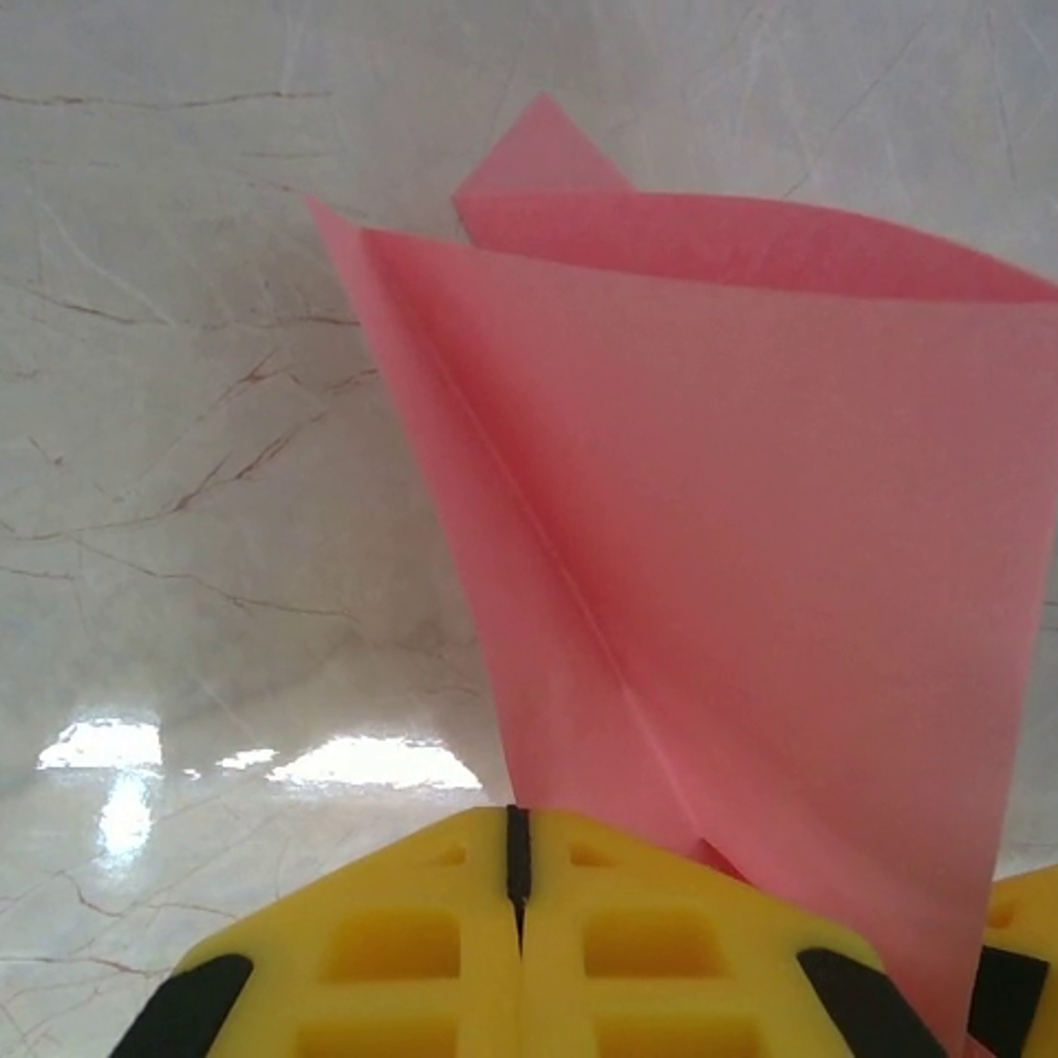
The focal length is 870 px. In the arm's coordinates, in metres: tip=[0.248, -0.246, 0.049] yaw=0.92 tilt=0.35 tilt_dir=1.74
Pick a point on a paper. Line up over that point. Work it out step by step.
Paper: at (739, 441)
Going straight down, the gripper lands at: (463, 733)
Gap right in the image ≈ 0.037 m
Gap up in the image ≈ 0.042 m
Image right, in the arm's axes = (cos(yaw), sin(yaw)) = (cos(0.92), sin(0.92)) = (0.606, 0.796)
Image up, in the arm's axes = (-sin(yaw), cos(yaw)) = (-0.796, 0.606)
Move = gap right · image right + gap up · image up = 0.037 · (0.606, 0.796) + 0.042 · (-0.796, 0.606) = (-0.011, 0.055) m
Target = tip + move = (0.248, -0.246) + (-0.011, 0.055) = (0.237, -0.191) m
Distance to move = √((-0.011)² + 0.055²) = 0.056 m
Lined up before the move (within 0.02 m)? 0.056 ≥ 0.02, so no
